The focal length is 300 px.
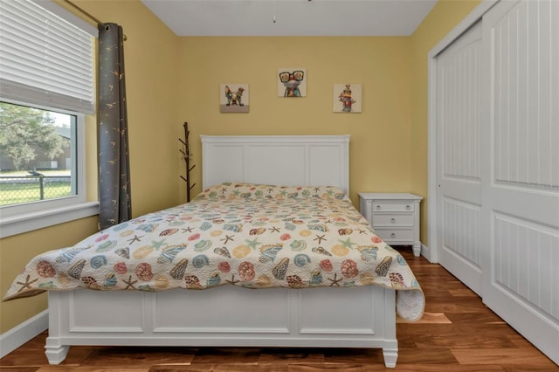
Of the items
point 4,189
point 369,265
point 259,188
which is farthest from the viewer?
point 259,188

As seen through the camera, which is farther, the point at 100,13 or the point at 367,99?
the point at 367,99

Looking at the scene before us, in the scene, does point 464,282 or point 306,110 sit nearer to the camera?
point 464,282

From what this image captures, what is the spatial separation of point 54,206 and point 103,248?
808 millimetres

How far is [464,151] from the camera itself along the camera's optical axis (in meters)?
2.44

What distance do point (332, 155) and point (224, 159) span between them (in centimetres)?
123

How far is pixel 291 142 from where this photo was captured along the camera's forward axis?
136 inches

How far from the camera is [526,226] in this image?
169 cm

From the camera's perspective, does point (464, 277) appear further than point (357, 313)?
Yes

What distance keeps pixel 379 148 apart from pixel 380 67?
36.9 inches

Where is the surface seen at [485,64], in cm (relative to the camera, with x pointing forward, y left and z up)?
(207, -140, 83)

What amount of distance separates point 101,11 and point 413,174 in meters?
3.32

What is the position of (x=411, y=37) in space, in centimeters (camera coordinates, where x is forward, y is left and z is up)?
(346, -151, 170)

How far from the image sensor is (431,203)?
298 cm

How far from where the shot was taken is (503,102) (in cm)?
189

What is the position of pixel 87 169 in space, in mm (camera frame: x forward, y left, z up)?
(2250, 1420, 120)

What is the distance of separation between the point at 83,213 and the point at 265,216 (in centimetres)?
127

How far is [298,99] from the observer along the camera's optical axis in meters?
3.56

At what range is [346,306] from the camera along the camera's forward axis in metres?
1.49

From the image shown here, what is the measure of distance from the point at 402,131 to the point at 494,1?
1.71 metres

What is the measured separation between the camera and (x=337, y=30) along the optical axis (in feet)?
11.0

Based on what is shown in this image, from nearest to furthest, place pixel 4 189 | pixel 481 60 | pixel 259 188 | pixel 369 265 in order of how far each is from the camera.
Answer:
1. pixel 369 265
2. pixel 4 189
3. pixel 481 60
4. pixel 259 188

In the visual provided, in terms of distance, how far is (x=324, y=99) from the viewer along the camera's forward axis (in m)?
3.55
